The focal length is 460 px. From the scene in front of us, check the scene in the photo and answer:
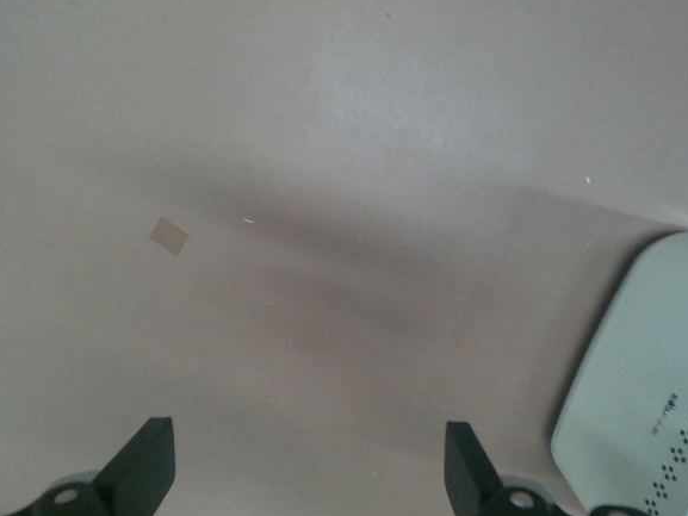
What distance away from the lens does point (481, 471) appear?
0.382ft

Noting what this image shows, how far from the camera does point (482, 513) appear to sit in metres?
0.102

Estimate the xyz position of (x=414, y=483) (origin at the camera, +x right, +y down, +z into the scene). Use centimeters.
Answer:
(7.1, 22.6, 45.8)

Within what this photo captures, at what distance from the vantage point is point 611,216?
39.6 centimetres

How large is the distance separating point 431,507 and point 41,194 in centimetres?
47.6

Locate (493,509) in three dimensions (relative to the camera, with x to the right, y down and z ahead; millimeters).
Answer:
(33, 56, 102)

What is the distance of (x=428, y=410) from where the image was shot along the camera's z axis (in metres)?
0.440

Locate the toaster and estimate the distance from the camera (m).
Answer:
(651, 417), 0.312 m

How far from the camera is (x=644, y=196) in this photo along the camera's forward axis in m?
0.391

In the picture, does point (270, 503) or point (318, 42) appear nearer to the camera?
point (318, 42)

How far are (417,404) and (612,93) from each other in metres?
0.319

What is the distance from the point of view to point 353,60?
37.5 centimetres

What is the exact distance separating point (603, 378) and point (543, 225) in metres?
0.135

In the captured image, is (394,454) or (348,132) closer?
(348,132)

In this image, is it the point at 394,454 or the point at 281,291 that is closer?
the point at 281,291

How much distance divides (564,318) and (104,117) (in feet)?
1.445

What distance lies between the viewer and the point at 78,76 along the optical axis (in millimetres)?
383

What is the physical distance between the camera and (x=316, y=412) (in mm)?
444
